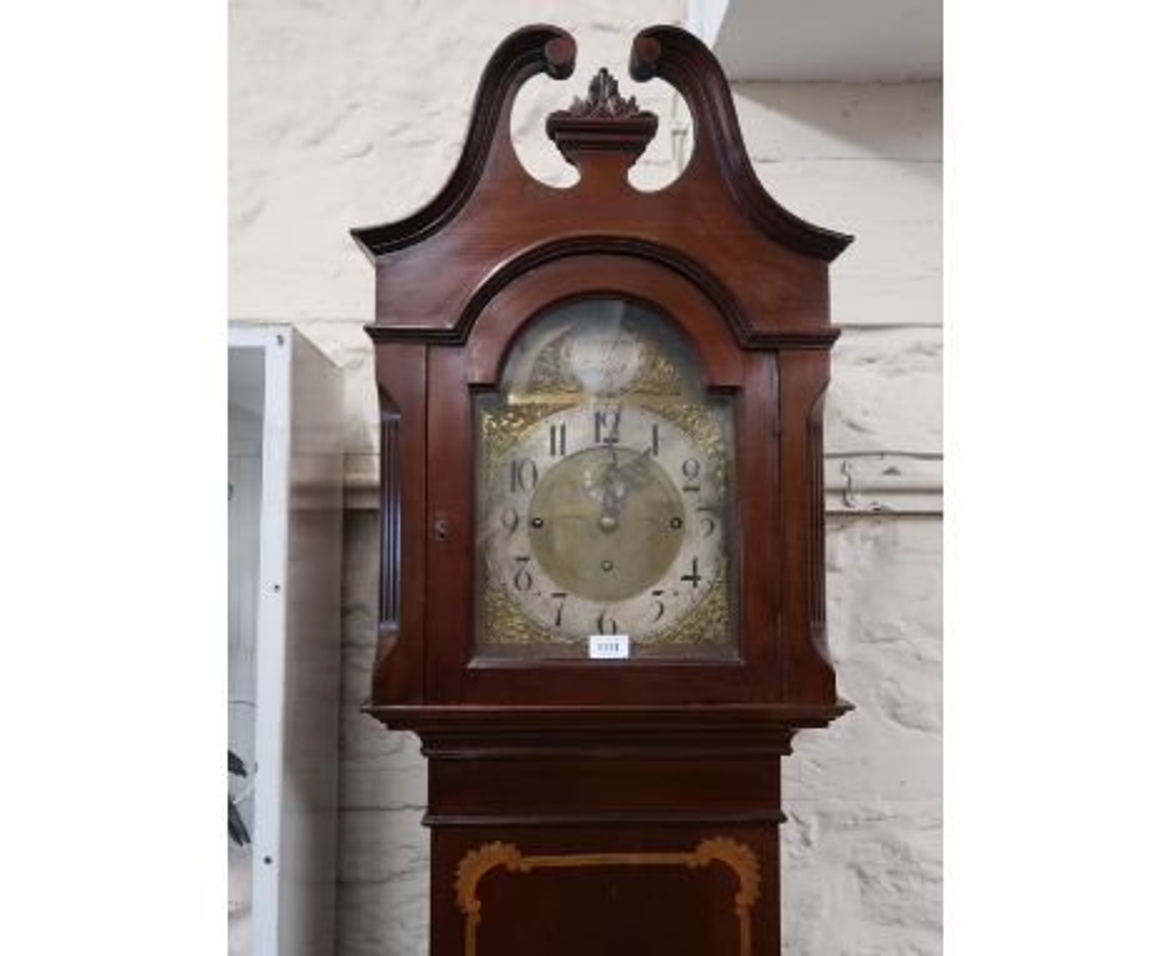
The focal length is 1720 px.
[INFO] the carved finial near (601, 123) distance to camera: 2.03 m
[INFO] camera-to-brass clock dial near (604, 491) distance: 2.05 m
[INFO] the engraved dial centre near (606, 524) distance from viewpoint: 2.05 m
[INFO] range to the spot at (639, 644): 2.03 m
